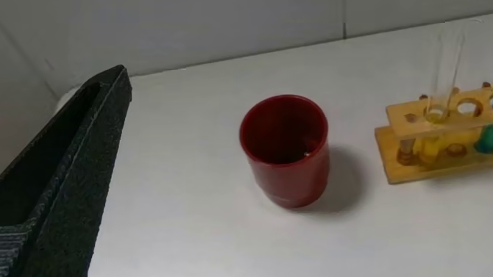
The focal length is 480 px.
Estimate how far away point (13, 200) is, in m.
0.080
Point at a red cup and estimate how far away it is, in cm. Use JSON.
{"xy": [285, 127], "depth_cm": 48.4}
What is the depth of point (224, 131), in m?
0.558
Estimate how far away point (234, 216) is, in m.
0.486
